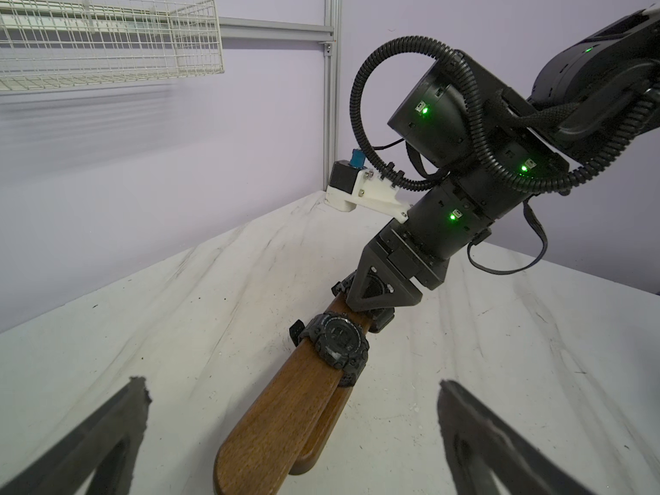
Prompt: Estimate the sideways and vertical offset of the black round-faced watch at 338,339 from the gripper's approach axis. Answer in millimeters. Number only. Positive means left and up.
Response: -42, -128

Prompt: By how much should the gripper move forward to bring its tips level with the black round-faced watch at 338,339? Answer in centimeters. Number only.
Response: 14.7

